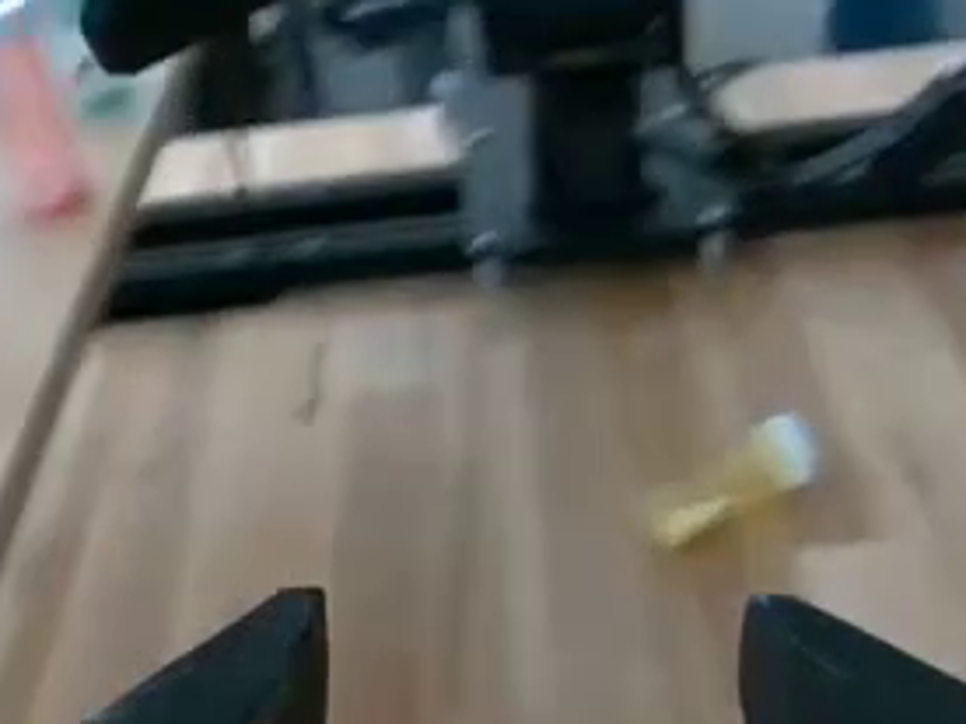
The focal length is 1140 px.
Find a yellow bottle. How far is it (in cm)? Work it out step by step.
Position in the image: (768, 470)
Opposite edges: (648, 521), (814, 438)
Size in pixels = sqrt((814 - 648)^2 + (521 - 438)^2) = 186 px
Physical size: about 6.6 cm
Distance from the camera = focal length * physical size / size in pixels = 1140 * 6.6 / 186 = 40.5 cm
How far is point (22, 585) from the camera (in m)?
0.42
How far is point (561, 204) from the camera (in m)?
0.53
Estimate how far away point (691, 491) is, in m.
0.41
